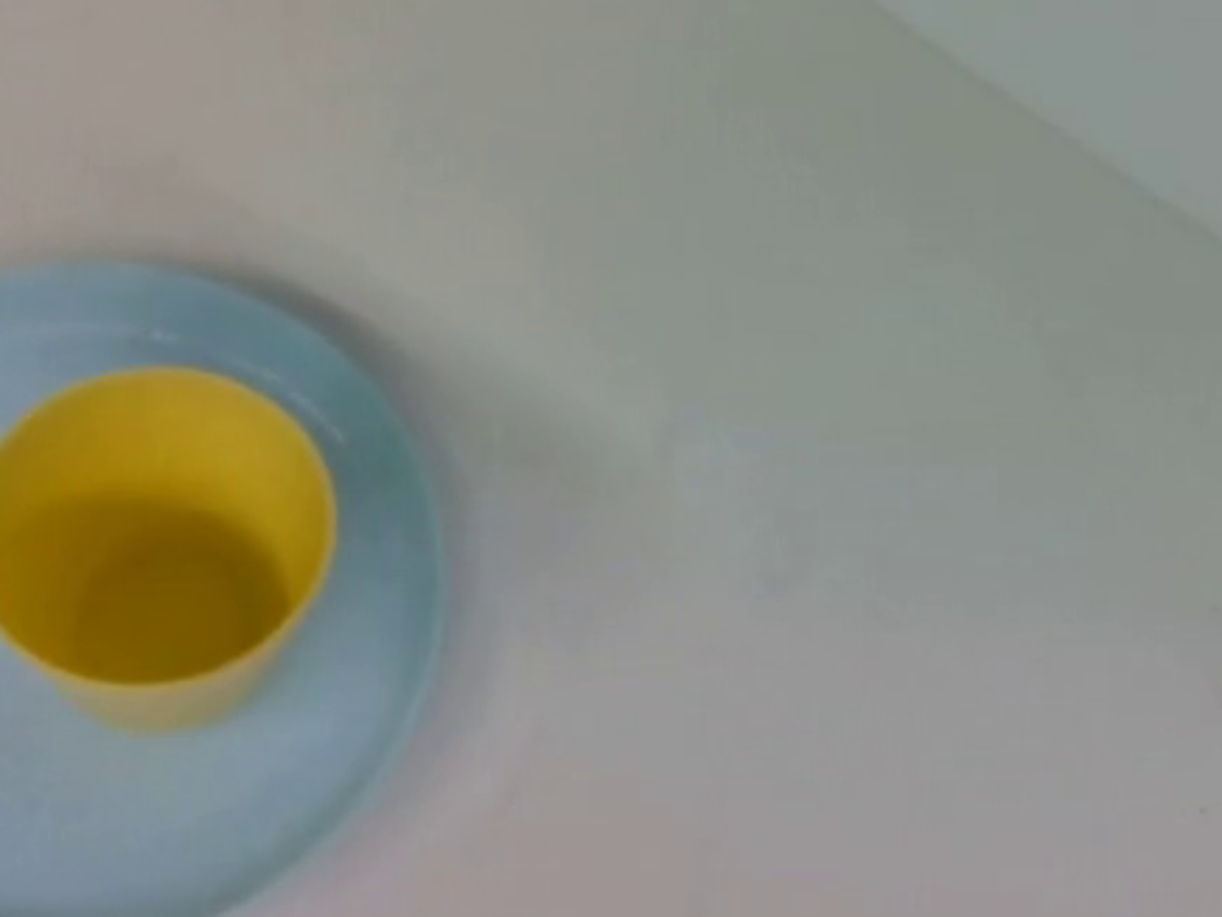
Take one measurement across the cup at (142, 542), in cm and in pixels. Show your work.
Physical size ≈ 9.2 cm
Edge pixels: (51, 676), (248, 389)
Size in pixels = √((248 - 51)² + (676 - 389)²) = 348 px
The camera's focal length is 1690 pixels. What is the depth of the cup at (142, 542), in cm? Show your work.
Distance from the camera = focal length · physical size / size in pixels = 1690 · 9.2 / 348 = 44.7 cm
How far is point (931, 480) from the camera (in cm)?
53.3
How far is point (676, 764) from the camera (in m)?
0.472
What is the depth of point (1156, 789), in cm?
51.0
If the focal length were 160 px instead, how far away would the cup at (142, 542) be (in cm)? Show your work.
Distance from the camera = focal length · physical size / size in pixels = 160 · 9.2 / 348 = 4.2 cm
